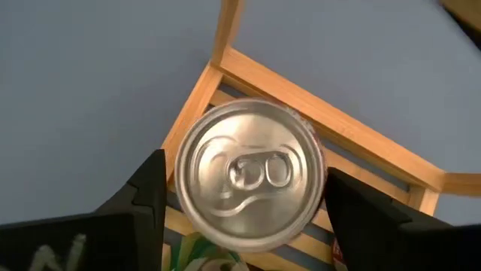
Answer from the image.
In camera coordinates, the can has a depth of 3 inches.
